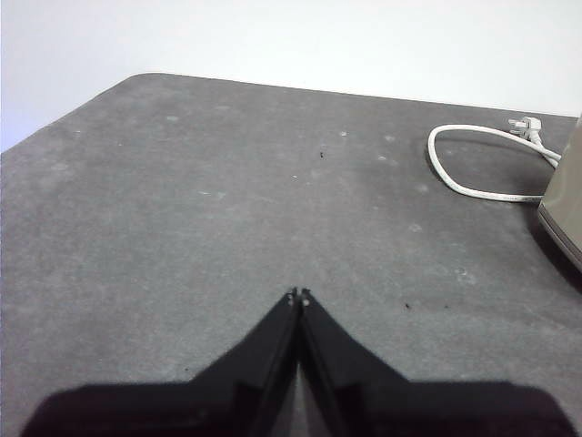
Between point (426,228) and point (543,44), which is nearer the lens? point (426,228)
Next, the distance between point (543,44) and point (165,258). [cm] 71.1cm
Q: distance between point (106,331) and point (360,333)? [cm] 16.6cm
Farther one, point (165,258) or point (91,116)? point (91,116)
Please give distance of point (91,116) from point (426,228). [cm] 46.4cm
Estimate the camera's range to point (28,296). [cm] 28.6cm
